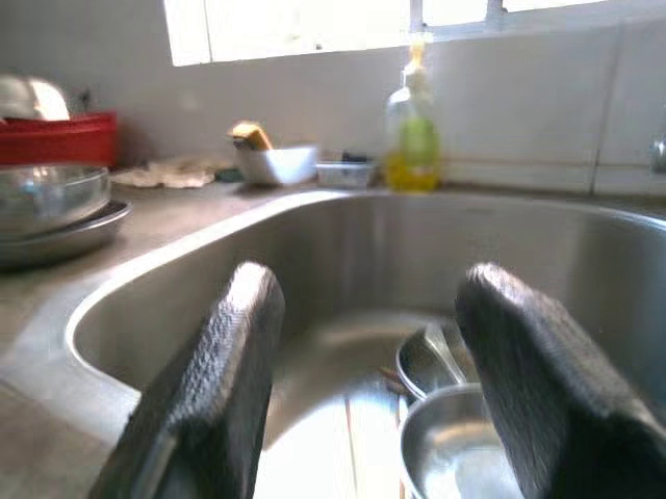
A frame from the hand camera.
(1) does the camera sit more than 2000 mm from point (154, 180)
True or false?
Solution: False.
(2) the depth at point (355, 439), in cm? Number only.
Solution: 42.8
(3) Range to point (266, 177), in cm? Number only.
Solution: 61.3
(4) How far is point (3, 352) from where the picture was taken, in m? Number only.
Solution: 0.231
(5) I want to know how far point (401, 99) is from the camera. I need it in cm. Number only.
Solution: 53.6
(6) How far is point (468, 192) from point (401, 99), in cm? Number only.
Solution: 14.9
